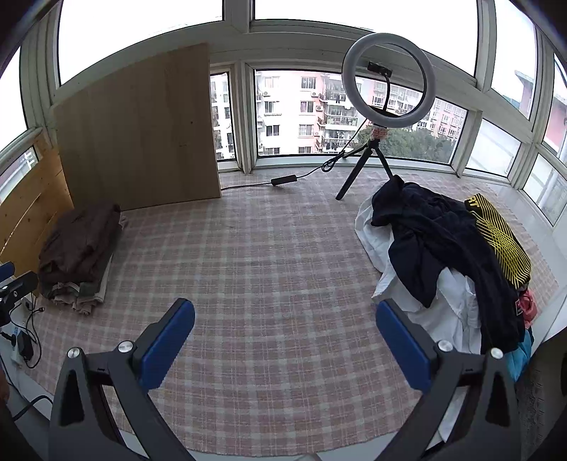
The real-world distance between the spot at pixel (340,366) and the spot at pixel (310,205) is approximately 38.1 centimetres.
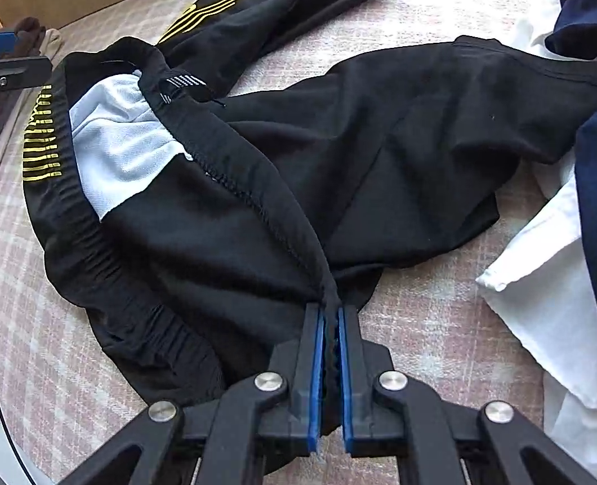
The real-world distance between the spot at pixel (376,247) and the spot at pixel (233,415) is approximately 11.3 centimetres.
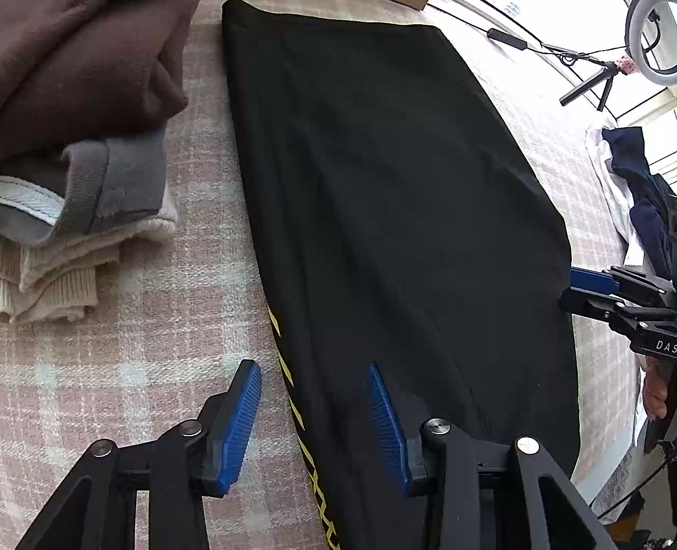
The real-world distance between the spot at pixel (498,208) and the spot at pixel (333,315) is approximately 14.1 centimetres.
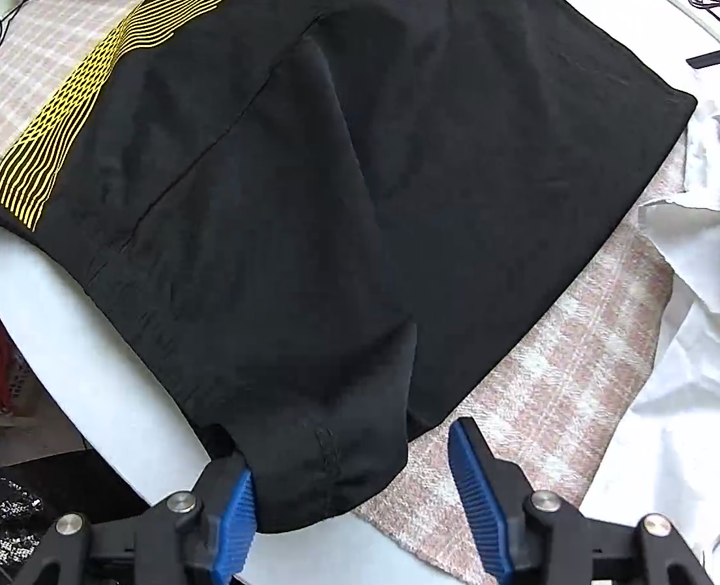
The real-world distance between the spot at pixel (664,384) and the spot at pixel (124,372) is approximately 31.2 centimetres.
